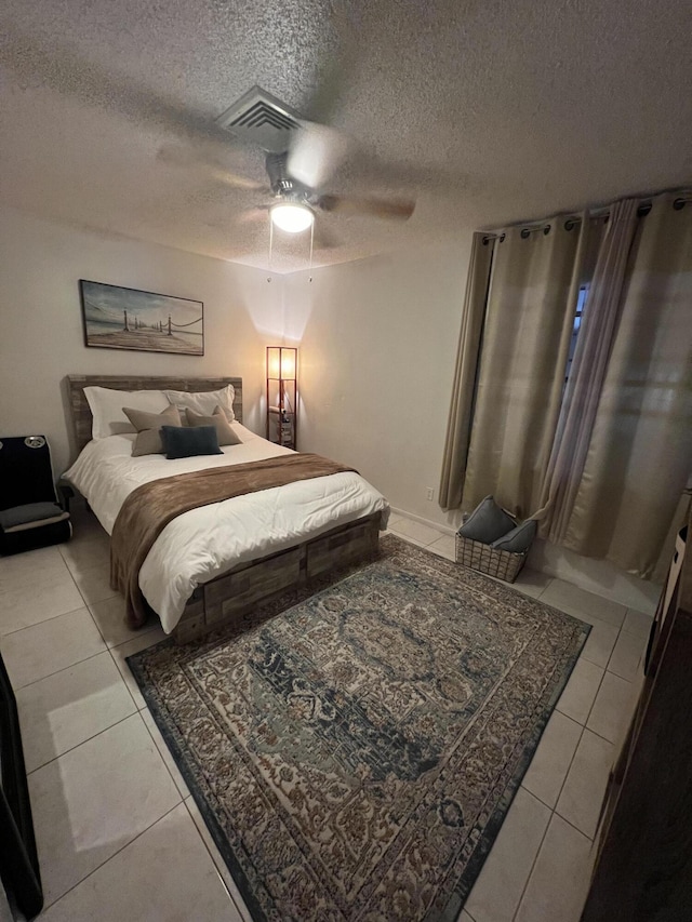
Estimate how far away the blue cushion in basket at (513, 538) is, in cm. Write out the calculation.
Endpoints: (497, 549), (537, 520)
Physical size ≈ 34.1 cm
Apparent size = sqrt((537 - 497)^2 + (549 - 520)^2) = 49 px
Focal length ≈ 360 px
Distance = focal length * physical size / apparent size = 360 * 34.1 / 49 = 250.5 cm
